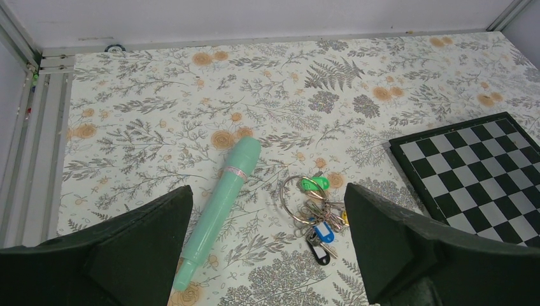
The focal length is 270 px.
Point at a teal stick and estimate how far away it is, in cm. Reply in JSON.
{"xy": [242, 159], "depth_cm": 41.4}
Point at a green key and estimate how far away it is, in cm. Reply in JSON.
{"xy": [308, 186], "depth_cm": 44.5}
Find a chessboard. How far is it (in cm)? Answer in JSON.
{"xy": [469, 160], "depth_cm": 50.2}
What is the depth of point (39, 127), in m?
0.448
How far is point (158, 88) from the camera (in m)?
0.510
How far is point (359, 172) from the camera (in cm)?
48.0
